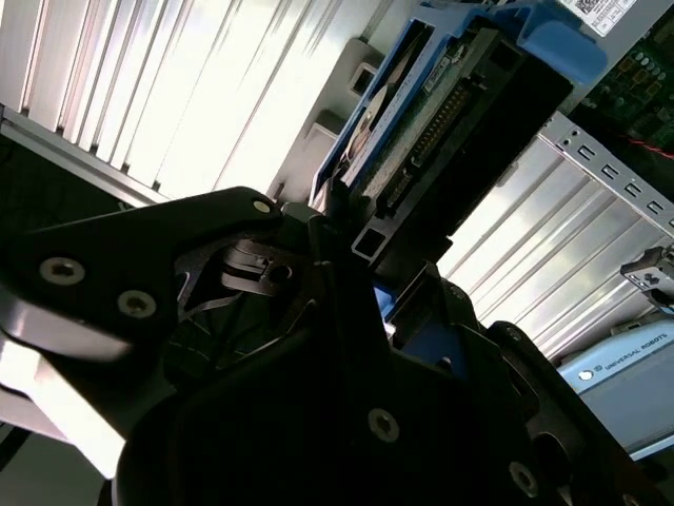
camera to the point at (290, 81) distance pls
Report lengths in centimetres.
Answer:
42.4 centimetres
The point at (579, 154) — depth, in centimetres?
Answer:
26.4 centimetres
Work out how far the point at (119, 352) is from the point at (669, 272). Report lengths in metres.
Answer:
0.424 metres
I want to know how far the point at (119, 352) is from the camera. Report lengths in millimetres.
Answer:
65 millimetres
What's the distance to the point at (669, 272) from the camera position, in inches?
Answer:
13.7 inches
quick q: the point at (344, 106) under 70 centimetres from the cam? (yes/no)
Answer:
yes
